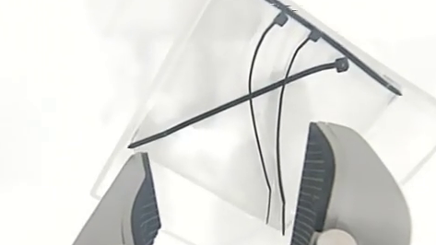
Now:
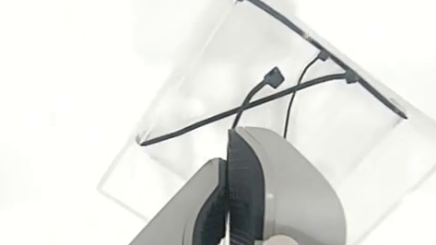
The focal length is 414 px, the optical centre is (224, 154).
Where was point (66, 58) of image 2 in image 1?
[41, 31]
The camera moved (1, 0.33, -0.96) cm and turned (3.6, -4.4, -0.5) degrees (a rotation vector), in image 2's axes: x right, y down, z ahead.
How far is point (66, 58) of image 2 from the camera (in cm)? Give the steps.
Same point in image 1: (41, 31)
Lens distortion: small
Corrected for the turn = (41, 31) rotated by (-3.6, 4.4, 0.5) degrees = (81, 61)
Parallax in x = 81 − 66 = 15 px
Pixels from centre = 81 − 224 = -143 px
Depth = (focal length × move right − pixels from centre × move ahead) / parallax = (414 × 1 − (-143) × (-0.96)) / 15 = (414 − 137.28) / 15 = 276.72 / 15 = 18.4 cm
